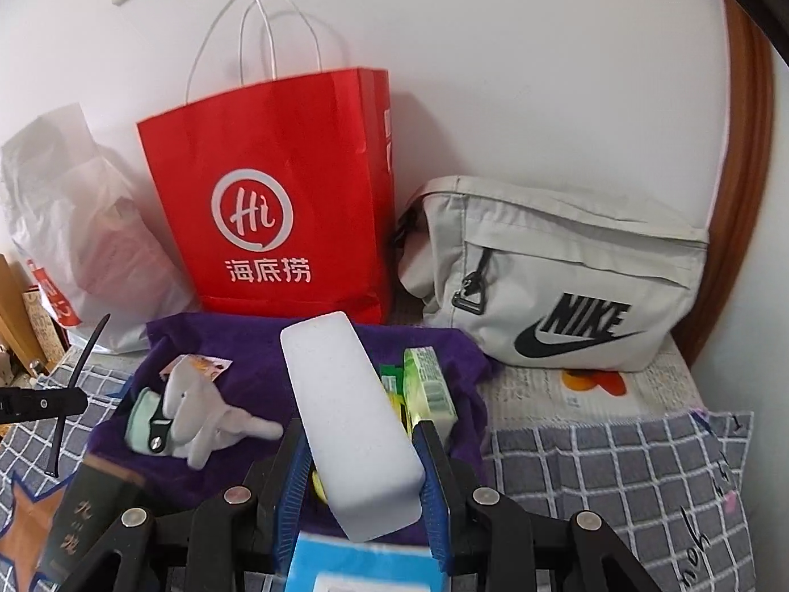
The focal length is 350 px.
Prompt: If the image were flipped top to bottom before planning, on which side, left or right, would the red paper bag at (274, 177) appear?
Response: left

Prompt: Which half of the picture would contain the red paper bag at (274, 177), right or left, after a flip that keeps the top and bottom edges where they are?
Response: right

